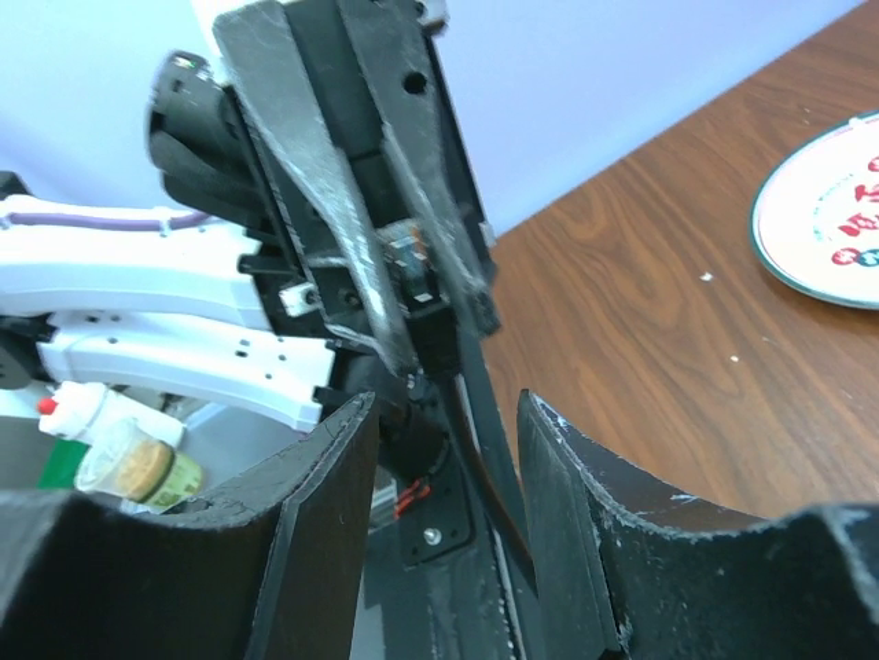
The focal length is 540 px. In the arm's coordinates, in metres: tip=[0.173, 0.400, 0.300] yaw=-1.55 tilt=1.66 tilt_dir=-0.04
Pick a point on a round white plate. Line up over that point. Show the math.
Round white plate: at (816, 205)
Going straight down, the gripper lands at: (445, 403)
Error right in the picture: about 0.187 m
Error up in the picture: about 0.281 m
Picture right, in the arm's axes = (cos(yaw), sin(yaw)) = (cos(-1.55), sin(-1.55)) = (0.021, -1.000)
Picture up, in the arm's axes = (-sin(yaw), cos(yaw)) = (1.000, 0.021)
Move = error right * picture right + error up * picture up = 0.187 * (0.021, -1.000) + 0.281 * (1.000, 0.021) = (0.285, -0.181) m
New position = tip + move = (0.173, 0.400) + (0.285, -0.181) = (0.458, 0.219) m
Distance to move = sqrt(0.285^2 + (-0.181)^2) = 0.338 m
Lined up before the move (within 0.02 m)? 0.338 >= 0.02, so no
